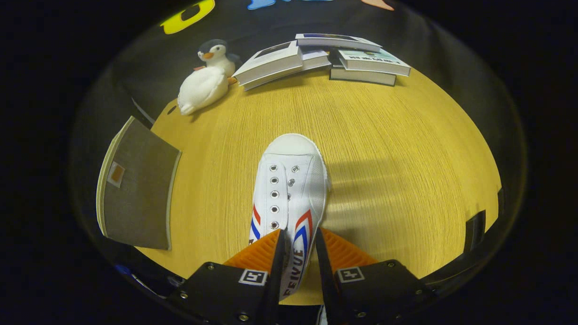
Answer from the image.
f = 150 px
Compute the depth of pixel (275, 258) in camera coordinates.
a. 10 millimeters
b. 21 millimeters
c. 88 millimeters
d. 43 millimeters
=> c. 88 millimeters
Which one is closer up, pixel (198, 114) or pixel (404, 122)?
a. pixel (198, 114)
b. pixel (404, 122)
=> b. pixel (404, 122)
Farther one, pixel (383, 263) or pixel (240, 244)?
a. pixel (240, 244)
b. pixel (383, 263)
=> a. pixel (240, 244)
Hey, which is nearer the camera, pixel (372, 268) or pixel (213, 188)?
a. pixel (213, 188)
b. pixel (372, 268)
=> b. pixel (372, 268)
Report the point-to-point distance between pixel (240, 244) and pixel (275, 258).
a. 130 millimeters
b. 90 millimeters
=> a. 130 millimeters
